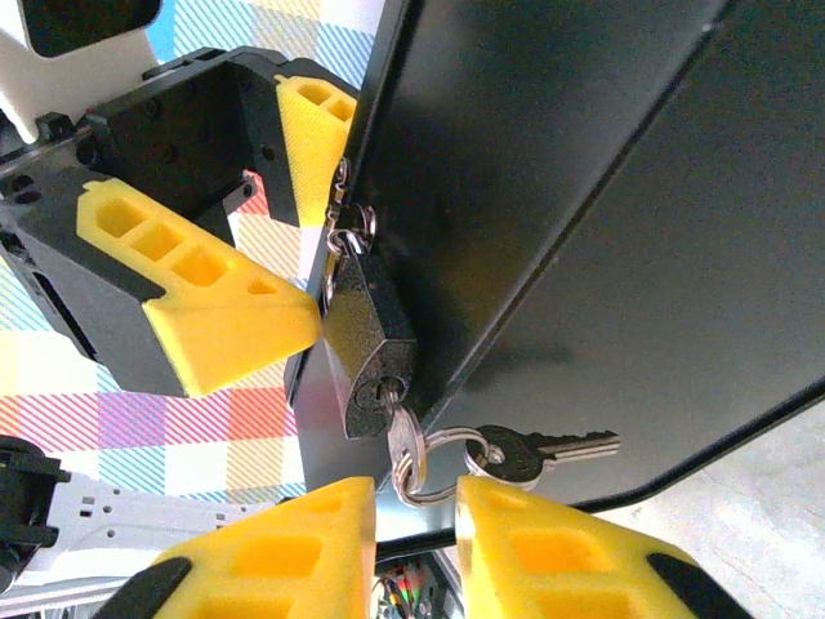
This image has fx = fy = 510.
If the image were flipped top-to-bottom, would the key near (520, 457) lie to the left or right of the padlock?
Answer:
right
From the camera's view, would pushing the padlock on its right side make it slide toward the key near (520, 457)?
Answer:
no
